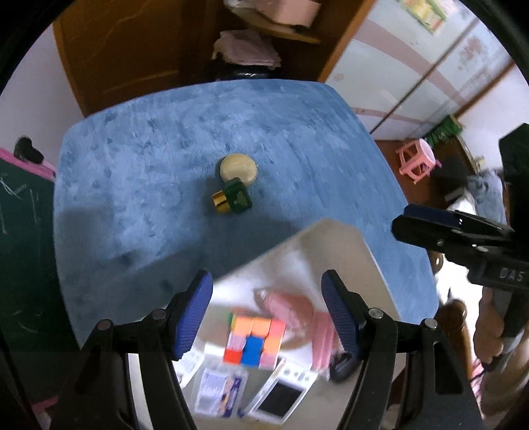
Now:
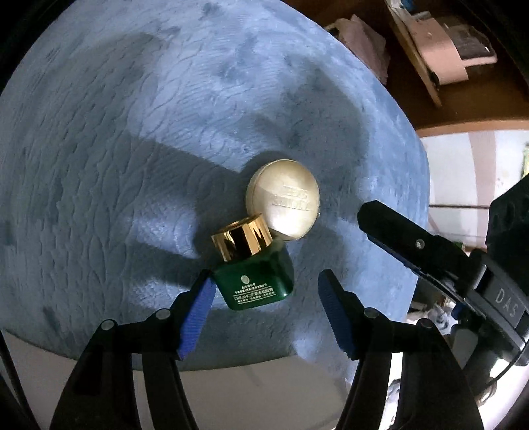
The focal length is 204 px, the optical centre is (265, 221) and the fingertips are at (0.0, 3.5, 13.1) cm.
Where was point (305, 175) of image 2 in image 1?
[240, 157]
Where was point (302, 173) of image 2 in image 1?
[239, 157]
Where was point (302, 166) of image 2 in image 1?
[238, 154]
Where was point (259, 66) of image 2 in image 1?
[193, 132]
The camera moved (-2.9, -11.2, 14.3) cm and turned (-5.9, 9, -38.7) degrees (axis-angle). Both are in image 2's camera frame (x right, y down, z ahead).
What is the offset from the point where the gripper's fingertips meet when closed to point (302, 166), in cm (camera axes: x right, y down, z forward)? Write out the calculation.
Same point in image 1: (238, 154)
Lens distortion: too large to triangulate
Estimated depth ~ 13.4 cm
Right of the camera = (x - centre x) * depth / focal length = (302 - 265) * 13.4 / 204 = 2.4 cm
Down from the camera = (y - centre y) * depth / focal length = (166 - 221) * 13.4 / 204 = -3.6 cm
From the fingertips = (right, down, depth) - fingertips = (2.4, -3.6, 13.4) - (0.0, 3.5, 13.1) = (2.4, -7.1, 0.3) cm
If I closed now, would that point be between the fingertips? no
